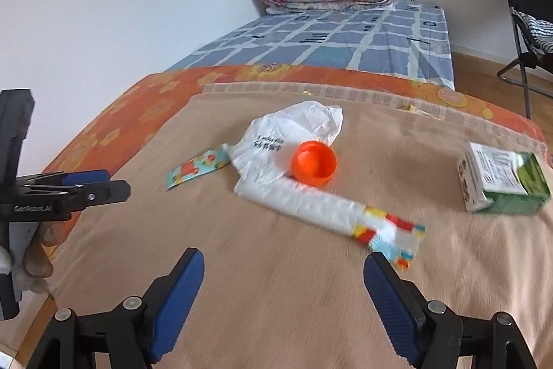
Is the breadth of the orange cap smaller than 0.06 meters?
yes

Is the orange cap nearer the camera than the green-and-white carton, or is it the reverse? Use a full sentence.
Of the green-and-white carton and the orange cap, the one nearer the lens is the green-and-white carton.

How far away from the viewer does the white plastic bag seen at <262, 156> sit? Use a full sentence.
The white plastic bag seen at <262, 156> sits 0.300 meters from the camera.

